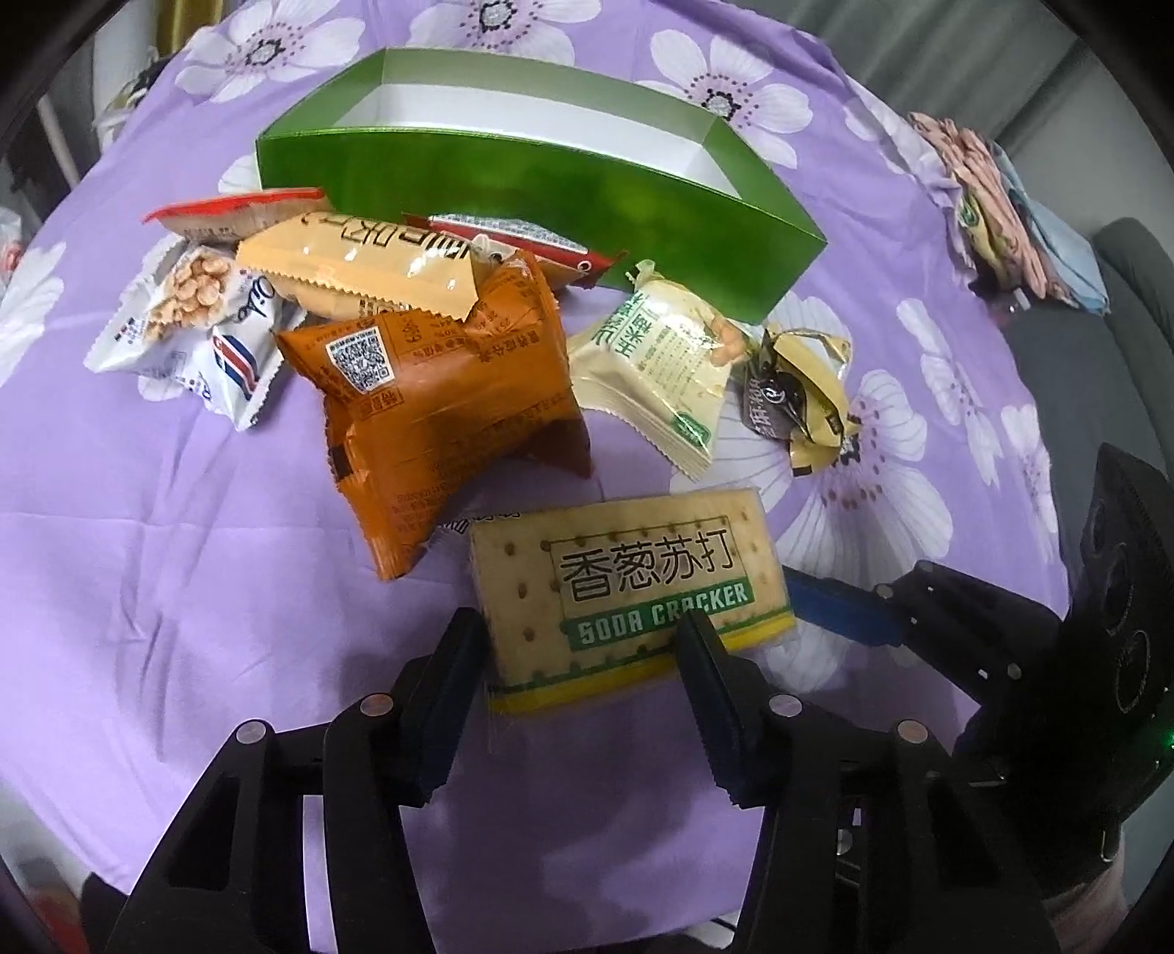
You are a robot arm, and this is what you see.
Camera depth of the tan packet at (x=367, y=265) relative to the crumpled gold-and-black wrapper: closer.
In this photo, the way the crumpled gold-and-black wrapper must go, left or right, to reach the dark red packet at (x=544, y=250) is left.
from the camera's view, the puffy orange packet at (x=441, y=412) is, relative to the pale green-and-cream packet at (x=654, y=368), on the left.
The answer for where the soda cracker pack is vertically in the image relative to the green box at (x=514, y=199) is down.
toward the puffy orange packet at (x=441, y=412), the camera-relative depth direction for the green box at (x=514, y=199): closer
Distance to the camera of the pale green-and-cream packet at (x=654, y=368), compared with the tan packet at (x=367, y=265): farther.
